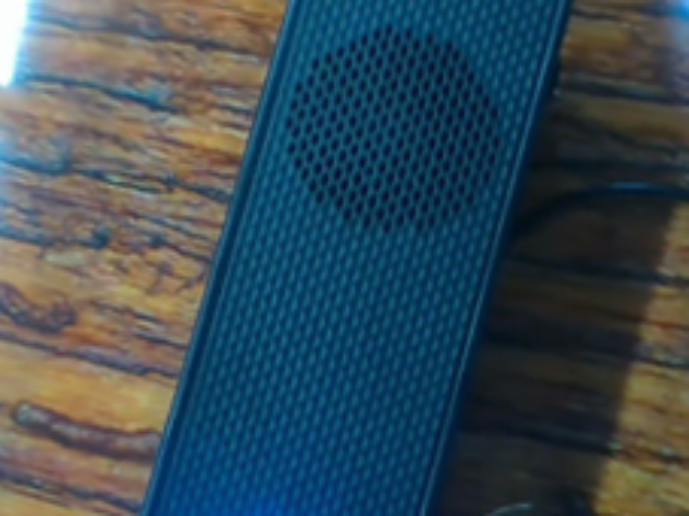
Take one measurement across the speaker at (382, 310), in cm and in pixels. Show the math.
Actual size ~ 5.7 cm
Edges: (215, 263), (478, 337)
Size in pixels = sqrt((478 - 215)**2 + (337 - 263)**2) = 273 px
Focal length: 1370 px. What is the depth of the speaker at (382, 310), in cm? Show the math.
Depth = focal length * actual size / size in pixels = 1370 * 5.7 / 273 = 28.6 cm
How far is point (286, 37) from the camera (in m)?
0.291
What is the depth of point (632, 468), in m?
0.328
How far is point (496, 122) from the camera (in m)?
0.285
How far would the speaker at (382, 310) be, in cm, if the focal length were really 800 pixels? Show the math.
Depth = focal length * actual size / size in pixels = 800 * 5.7 / 273 = 16.7 cm
